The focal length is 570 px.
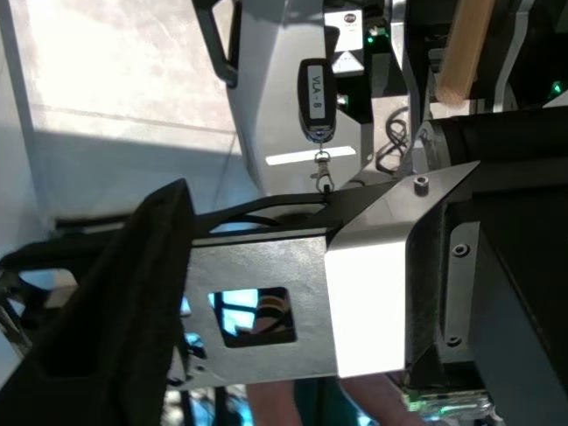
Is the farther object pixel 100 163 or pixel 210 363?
pixel 100 163

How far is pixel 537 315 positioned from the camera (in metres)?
0.292

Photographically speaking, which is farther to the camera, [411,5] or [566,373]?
[411,5]

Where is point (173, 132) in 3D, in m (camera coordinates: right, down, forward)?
(-0.214, -0.157, 1.134)

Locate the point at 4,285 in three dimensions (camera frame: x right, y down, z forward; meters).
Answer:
(-0.189, 0.050, 0.402)

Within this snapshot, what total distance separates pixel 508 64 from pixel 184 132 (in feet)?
2.109

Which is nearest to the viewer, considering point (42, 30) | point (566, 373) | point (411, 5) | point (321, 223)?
point (566, 373)

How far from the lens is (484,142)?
443 mm

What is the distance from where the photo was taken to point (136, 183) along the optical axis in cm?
128.1

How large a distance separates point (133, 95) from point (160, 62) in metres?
0.103

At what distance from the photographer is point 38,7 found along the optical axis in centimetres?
88.5

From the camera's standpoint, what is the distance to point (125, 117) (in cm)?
110.1

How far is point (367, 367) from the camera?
422 millimetres

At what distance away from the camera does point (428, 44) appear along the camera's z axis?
2.274 ft

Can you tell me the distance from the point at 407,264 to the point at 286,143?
0.435 m

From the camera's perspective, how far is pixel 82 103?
106.7 cm

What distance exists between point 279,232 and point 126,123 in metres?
0.827

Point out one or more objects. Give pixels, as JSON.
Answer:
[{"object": "chopsticks", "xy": [473, 3]}]
